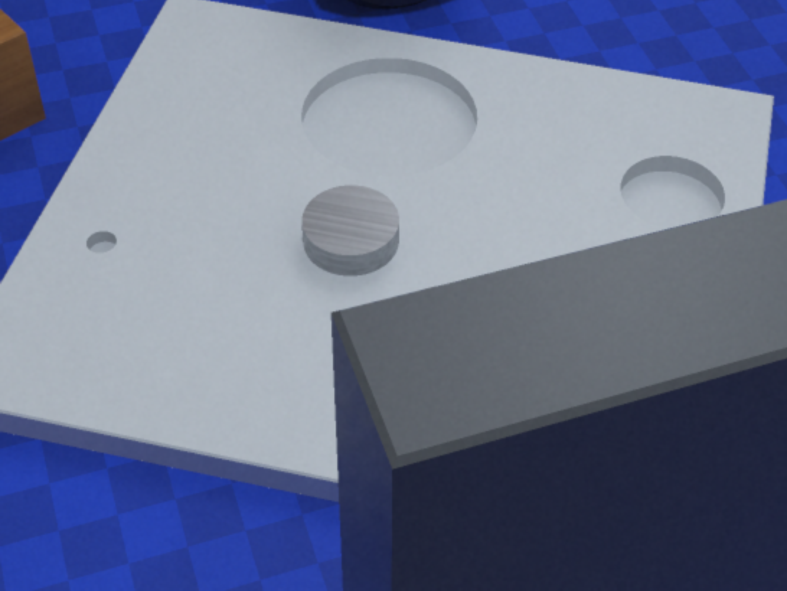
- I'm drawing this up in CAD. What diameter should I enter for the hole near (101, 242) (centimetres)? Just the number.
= 0.7
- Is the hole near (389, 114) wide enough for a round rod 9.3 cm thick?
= nope
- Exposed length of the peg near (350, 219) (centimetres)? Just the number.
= 0.7
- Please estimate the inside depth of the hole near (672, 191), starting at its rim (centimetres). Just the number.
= 0.6
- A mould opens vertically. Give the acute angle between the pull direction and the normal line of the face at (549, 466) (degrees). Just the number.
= 90
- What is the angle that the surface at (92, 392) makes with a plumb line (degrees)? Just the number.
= 90
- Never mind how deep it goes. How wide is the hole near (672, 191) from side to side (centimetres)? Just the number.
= 2.7
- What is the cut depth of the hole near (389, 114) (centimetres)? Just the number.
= 0.5
